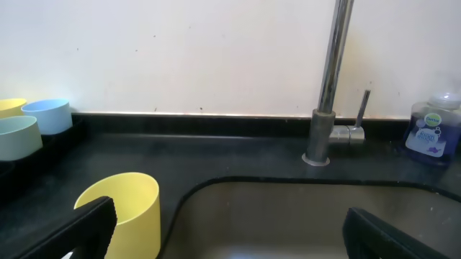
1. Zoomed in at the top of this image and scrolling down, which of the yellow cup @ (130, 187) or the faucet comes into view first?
the faucet
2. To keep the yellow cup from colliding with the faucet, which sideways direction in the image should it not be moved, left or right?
right
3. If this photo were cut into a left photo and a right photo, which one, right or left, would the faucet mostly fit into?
right
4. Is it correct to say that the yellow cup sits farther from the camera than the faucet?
no
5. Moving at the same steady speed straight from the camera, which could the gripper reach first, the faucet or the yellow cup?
the yellow cup
